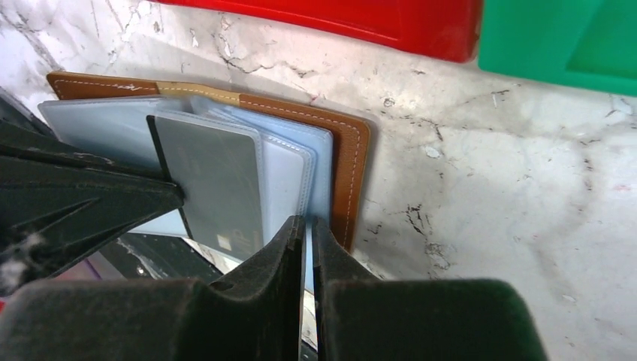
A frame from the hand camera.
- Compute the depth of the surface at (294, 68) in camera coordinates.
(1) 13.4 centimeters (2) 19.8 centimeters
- 1
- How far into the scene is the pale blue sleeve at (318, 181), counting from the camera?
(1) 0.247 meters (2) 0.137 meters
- 2
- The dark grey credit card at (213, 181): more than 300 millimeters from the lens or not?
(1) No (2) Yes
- 1
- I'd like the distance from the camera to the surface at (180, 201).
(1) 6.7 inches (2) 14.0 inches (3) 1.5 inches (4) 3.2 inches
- 1
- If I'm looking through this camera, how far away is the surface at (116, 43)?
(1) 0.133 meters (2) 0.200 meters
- 2
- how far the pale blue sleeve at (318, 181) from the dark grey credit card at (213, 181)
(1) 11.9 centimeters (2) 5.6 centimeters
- 2
